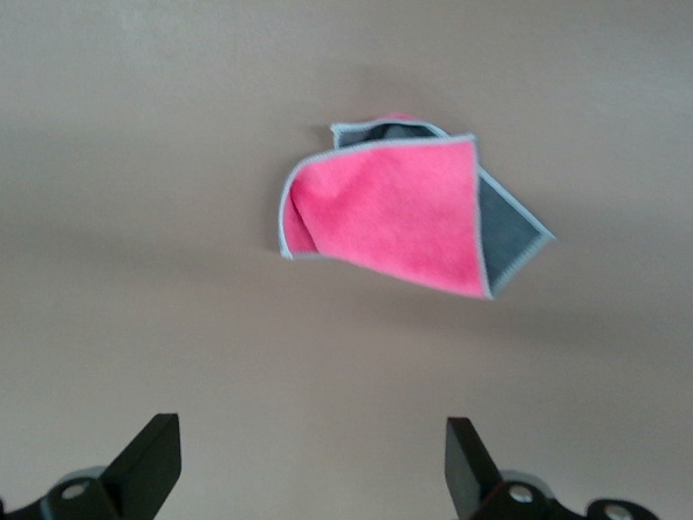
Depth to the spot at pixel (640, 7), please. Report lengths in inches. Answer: Roughly 13.5 inches.
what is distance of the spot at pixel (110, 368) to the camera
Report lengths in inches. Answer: I'd estimate 18.5 inches.
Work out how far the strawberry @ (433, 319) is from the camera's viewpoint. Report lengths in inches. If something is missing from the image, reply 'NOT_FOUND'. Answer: NOT_FOUND
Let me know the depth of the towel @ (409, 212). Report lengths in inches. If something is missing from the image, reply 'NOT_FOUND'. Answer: 15.4 inches from the camera.
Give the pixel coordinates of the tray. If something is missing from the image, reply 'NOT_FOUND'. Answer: NOT_FOUND
